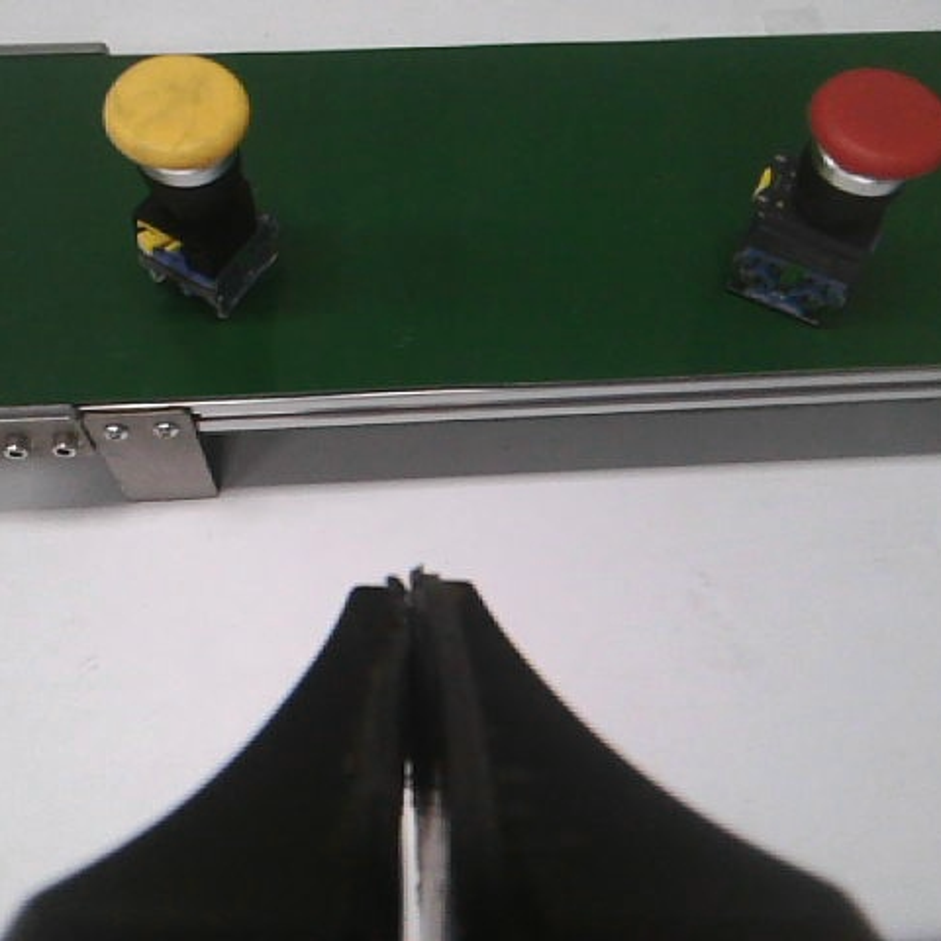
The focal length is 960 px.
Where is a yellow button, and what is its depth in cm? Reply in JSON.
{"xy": [175, 108], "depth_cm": 25.8}
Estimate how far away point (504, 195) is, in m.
0.341
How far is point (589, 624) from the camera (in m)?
0.345
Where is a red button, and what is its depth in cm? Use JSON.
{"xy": [877, 118], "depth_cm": 27.2}
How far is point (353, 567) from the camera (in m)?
0.353
